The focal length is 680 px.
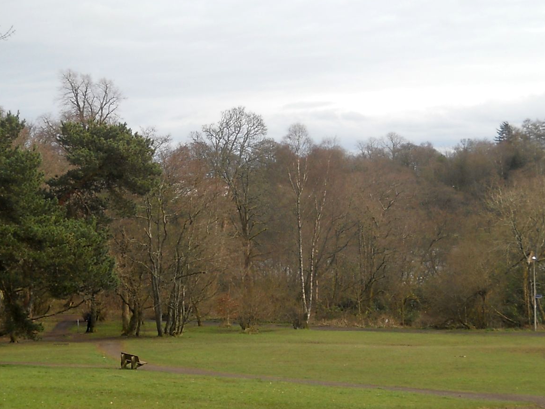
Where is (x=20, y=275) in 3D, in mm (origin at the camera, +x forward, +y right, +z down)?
(25349, -9471, 2673)

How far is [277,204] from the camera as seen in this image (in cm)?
6348

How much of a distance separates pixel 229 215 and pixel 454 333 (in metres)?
20.1

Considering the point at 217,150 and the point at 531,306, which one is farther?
the point at 217,150

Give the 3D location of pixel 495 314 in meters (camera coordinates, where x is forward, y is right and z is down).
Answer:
(51.67, 17.11, 8.46)

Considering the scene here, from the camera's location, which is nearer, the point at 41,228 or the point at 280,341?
the point at 41,228

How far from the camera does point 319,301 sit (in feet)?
205

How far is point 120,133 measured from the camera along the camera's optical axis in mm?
31117

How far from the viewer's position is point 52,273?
25.6 metres

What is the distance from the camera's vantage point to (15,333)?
30.1m

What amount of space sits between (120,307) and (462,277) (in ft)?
84.3

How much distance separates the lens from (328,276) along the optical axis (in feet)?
207

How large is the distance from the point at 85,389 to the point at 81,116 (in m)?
35.9

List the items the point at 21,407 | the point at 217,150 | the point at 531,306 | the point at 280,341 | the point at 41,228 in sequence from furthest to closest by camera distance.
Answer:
the point at 217,150 > the point at 531,306 > the point at 280,341 > the point at 41,228 > the point at 21,407

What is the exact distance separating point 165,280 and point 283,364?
60.1 feet

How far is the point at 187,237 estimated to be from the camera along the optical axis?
4505 centimetres

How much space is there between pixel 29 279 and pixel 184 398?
35.2 feet

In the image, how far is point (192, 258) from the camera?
148 feet

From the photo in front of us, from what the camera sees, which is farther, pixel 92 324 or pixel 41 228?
pixel 92 324

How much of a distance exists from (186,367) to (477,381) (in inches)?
442

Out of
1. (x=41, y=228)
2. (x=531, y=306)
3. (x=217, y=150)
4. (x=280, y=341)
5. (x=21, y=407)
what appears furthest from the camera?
(x=217, y=150)

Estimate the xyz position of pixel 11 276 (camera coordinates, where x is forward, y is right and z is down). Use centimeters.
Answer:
(2518, -974, 271)

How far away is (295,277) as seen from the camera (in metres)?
61.2
